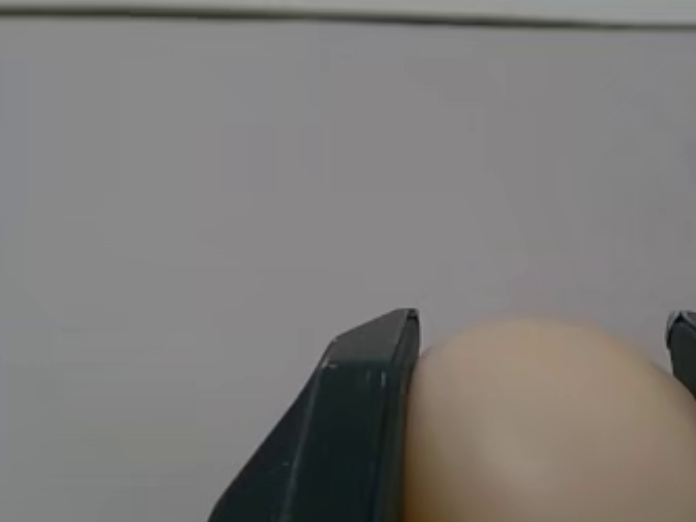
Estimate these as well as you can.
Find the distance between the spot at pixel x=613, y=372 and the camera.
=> I'd say 7.8cm.
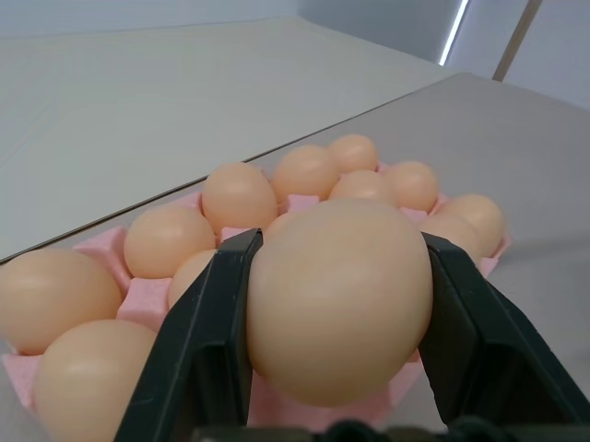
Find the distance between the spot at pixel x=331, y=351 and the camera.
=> I'd say 6.7cm.
